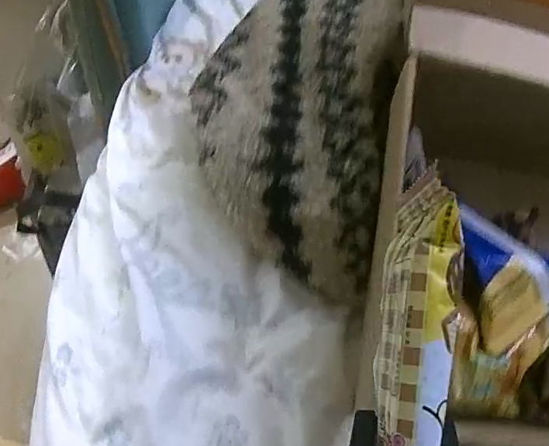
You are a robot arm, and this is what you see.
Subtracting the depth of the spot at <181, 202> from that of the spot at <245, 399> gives -9 centimetres.
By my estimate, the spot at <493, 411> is 22 centimetres from the camera.
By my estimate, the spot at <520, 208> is 30 centimetres from the camera.
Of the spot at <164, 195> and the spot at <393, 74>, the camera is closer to the spot at <393, 74>.
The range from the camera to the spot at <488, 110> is 25 centimetres.
